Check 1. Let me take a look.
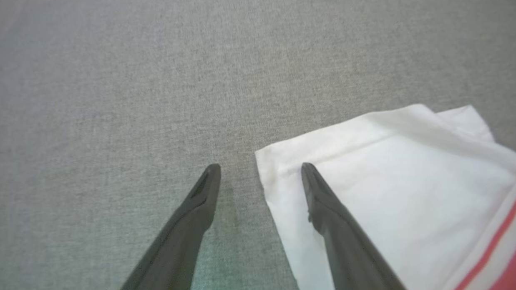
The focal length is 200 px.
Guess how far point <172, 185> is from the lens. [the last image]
4.3 in.

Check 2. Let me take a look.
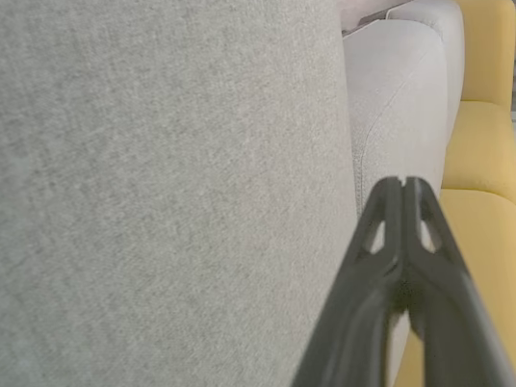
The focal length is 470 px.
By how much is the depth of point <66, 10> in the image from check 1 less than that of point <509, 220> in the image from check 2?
49.2 in.

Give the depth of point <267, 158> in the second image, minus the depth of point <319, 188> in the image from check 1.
6.0 in.

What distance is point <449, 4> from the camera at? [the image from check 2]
86.3 in.

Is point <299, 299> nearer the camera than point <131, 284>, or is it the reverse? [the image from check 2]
Point <131, 284>.

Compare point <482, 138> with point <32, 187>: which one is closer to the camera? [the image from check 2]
Point <32, 187>.

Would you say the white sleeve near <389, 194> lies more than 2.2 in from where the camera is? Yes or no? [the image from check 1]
Yes.

